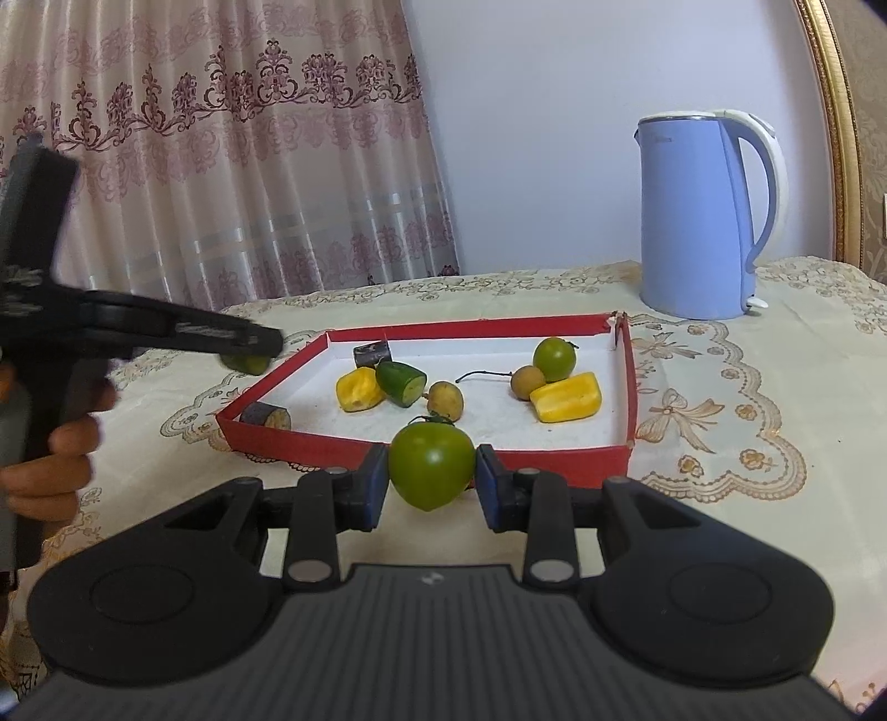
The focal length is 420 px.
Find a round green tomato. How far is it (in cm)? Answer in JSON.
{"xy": [429, 456], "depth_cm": 13.3}
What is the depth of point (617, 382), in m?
0.30
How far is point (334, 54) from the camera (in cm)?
109.1
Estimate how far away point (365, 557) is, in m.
0.20
